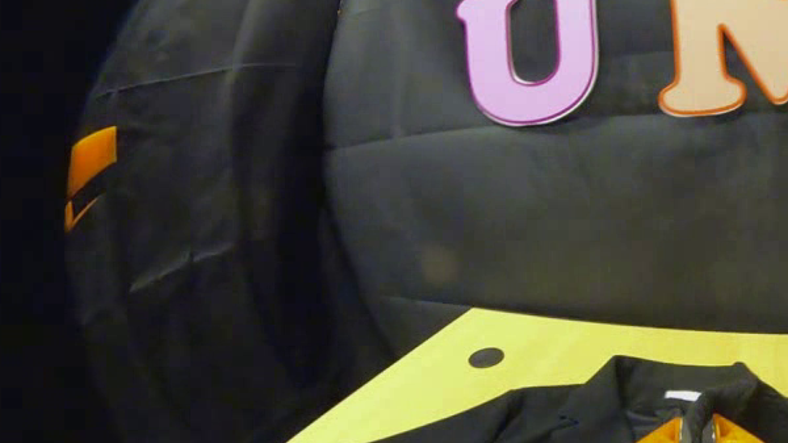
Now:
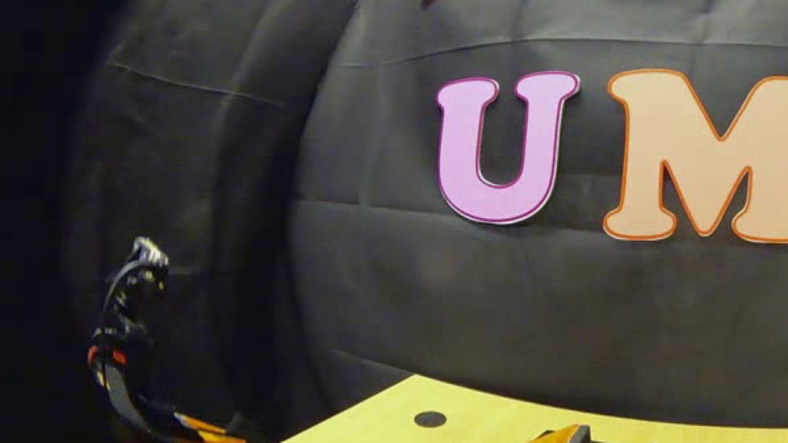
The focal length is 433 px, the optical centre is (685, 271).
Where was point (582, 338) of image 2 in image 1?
[653, 240]
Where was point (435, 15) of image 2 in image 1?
out of view
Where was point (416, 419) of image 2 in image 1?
[471, 360]
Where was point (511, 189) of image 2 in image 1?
[550, 84]
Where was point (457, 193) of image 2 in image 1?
[493, 101]
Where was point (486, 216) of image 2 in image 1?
[527, 117]
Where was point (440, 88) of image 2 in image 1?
[458, 4]
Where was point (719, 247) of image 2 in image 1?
out of view
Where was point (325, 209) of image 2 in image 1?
[358, 152]
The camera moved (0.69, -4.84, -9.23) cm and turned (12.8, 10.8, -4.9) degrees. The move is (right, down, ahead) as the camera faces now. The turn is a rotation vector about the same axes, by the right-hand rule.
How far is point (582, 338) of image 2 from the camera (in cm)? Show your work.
Same point in image 1: (653, 240)
Lens distortion: too large to triangulate
Depth ≈ 69.6 cm
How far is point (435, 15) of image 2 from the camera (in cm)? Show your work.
Same point in image 1: out of view, so can't triangulate
Depth ≈ 62.0 cm
